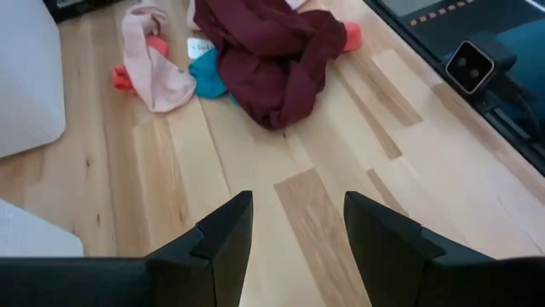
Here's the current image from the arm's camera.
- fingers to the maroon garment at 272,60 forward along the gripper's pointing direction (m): 0.259
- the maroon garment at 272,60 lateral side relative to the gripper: left
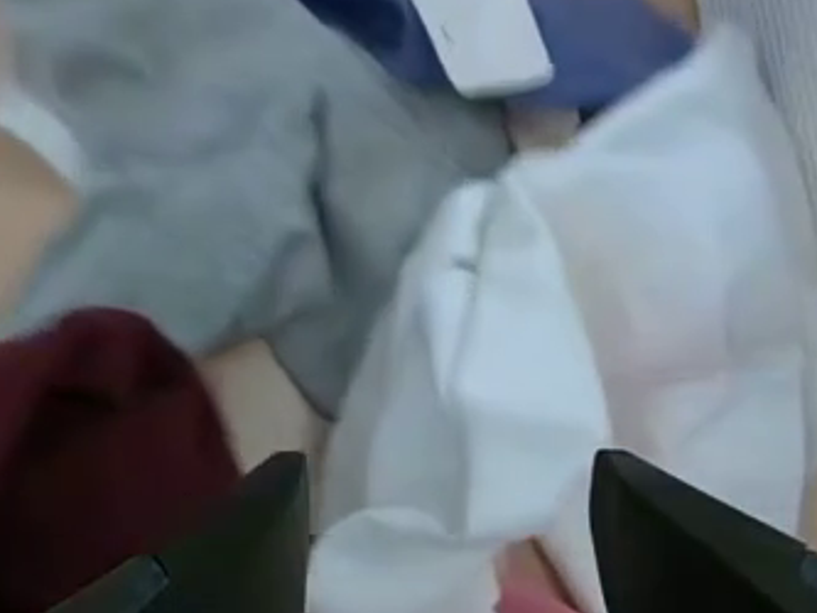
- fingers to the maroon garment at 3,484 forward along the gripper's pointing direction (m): 0.048
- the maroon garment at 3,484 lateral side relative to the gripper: left
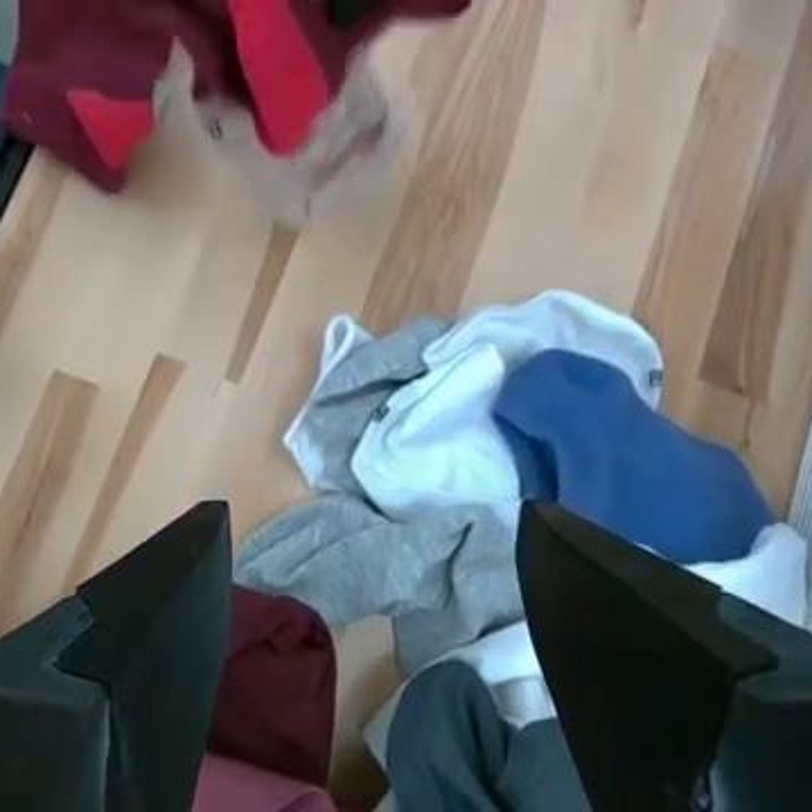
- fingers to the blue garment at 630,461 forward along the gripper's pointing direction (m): 0.202
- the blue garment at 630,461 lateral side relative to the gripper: right
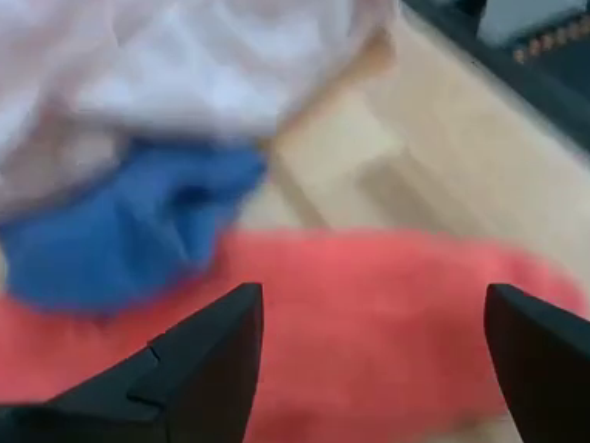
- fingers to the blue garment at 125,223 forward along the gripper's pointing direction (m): 0.032
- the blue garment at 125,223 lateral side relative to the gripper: left
